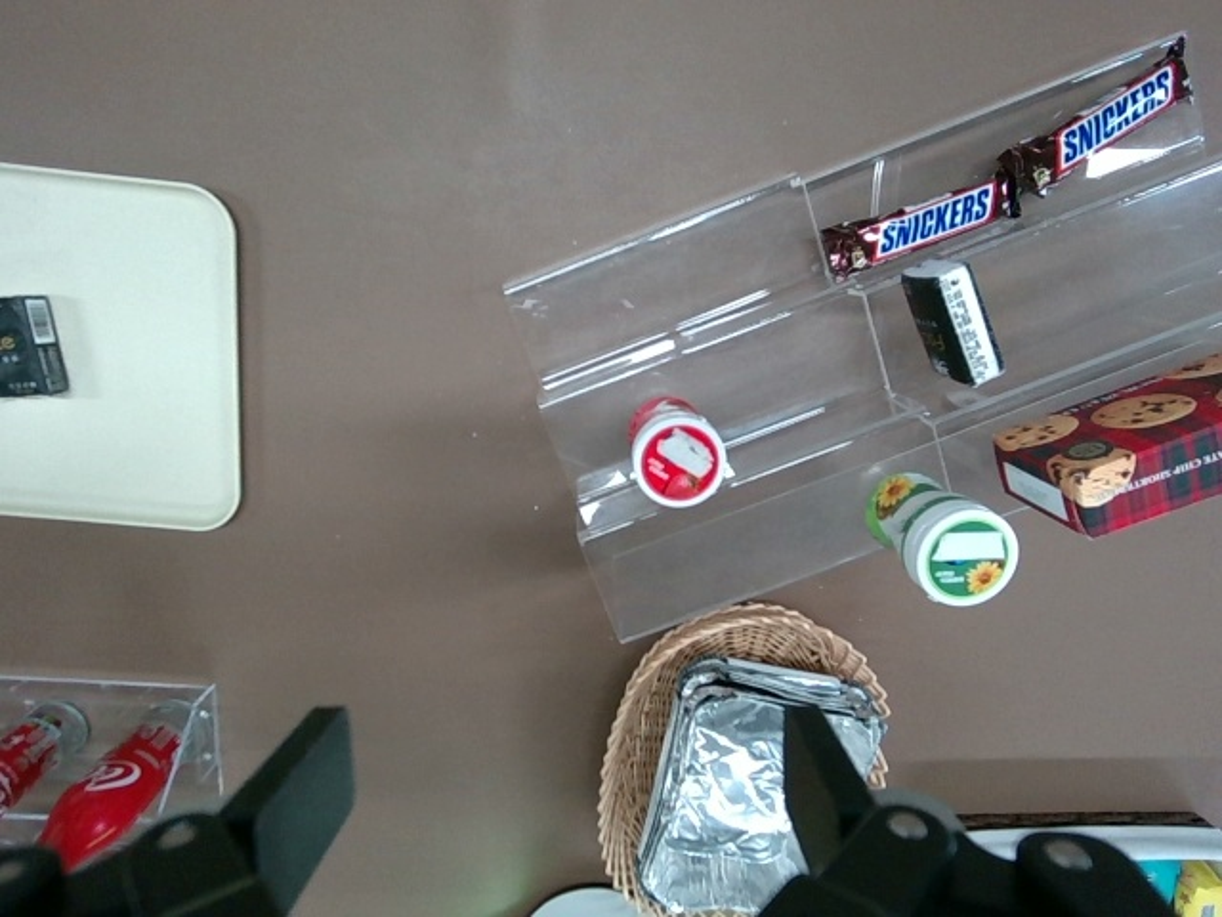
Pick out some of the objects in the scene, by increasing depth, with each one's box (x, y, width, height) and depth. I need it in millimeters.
1. white green round container: [867, 472, 153, 136], 367 mm
2. white red round container: [630, 397, 97, 111], 407 mm
3. small black box: [901, 260, 103, 126], 435 mm
4. chocolate bar: [821, 172, 197, 109], 498 mm
5. silver foil package: [638, 659, 246, 256], 561 mm
6. clear plastic organizer: [504, 40, 718, 600], 573 mm
7. wicker basket: [598, 604, 292, 313], 605 mm

